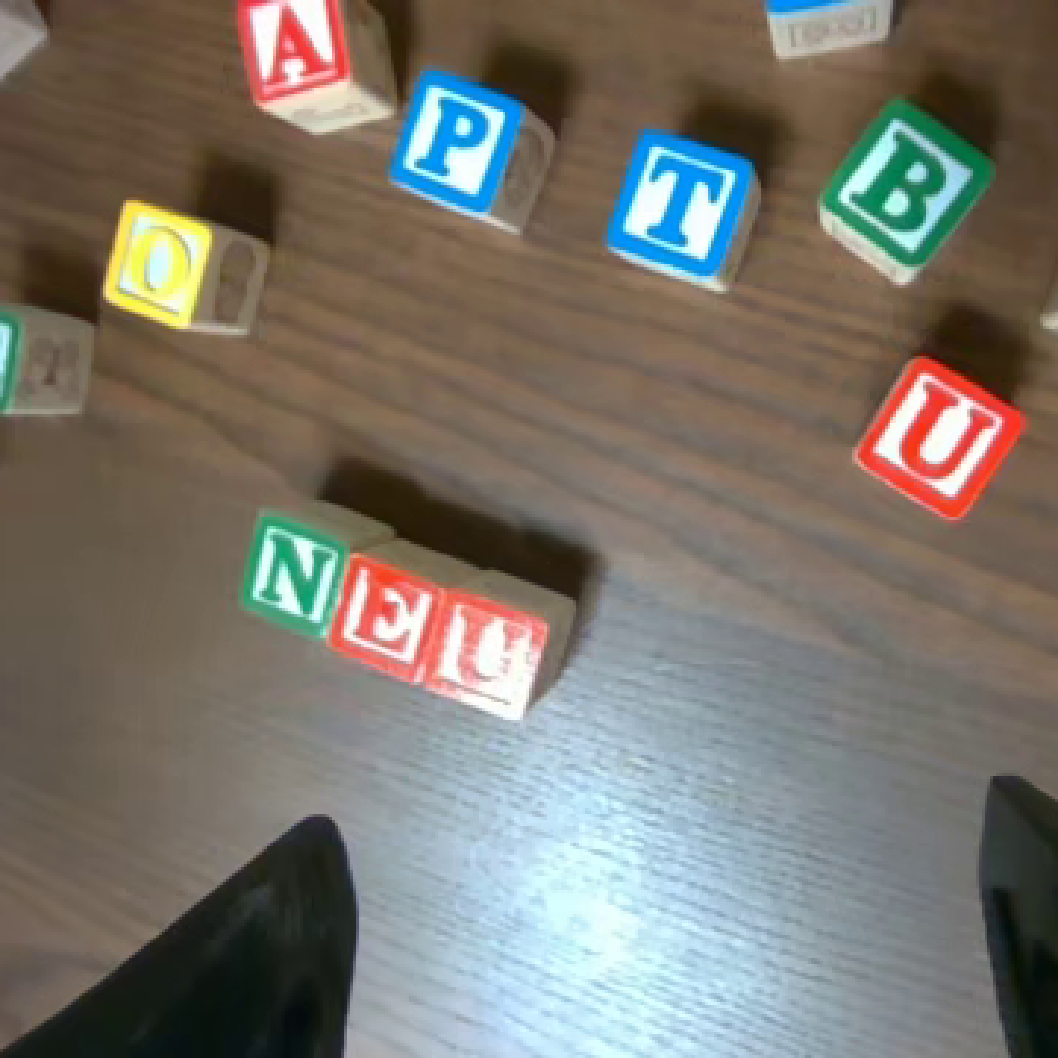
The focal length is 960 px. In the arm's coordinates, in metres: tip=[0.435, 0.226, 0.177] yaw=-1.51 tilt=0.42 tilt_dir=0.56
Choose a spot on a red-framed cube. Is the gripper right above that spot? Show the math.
Red-framed cube: pixel (941, 436)
Going straight down, the gripper lands at: (770, 605)
Gap right in the image ≈ 0.042 m
Gap up in the image ≈ 0.048 m
Image right, in the arm's axes = (cos(yaw), sin(yaw)) = (cos(-1.51), sin(-1.51)) = (0.061, -0.998)
Image up, in the arm's axes = (-sin(yaw), cos(yaw)) = (0.998, 0.061)
Move = gap right × image right + gap up × image up = 0.042 × (0.061, -0.998) + 0.048 × (0.998, 0.061) = (0.050, -0.039) m
Target = tip + move = (0.435, 0.226) + (0.050, -0.039) = (0.485, 0.187) m
Length of the move = √(0.050² + (-0.039)²) = 0.063 m
Lined up (within 0.02 m)? 0.063 ≥ 0.02, so no
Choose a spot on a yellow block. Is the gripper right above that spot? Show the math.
Yellow block: pixel (163, 239)
Going straight down, the gripper lands at: (770, 605)
Gap right in the image ≈ -0.168 m
Gap up in the image ≈ 0.102 m
Image right, in the arm's axes = (cos(yaw), sin(yaw)) = (cos(-1.51), sin(-1.51)) = (0.061, -0.998)
Image up, in the arm's axes = (-sin(yaw), cos(yaw)) = (0.998, 0.061)
Move = gap right × image right + gap up × image up = -0.168 × (0.061, -0.998) + 0.102 × (0.998, 0.061) = (0.092, 0.174) m
Target = tip + move = (0.435, 0.226) + (0.092, 0.174) = (0.527, 0.400) m
Length of the move = √(0.092² + 0.174²) = 0.197 m
Lined up (within 0.02 m)? 0.197 ≥ 0.02, so no
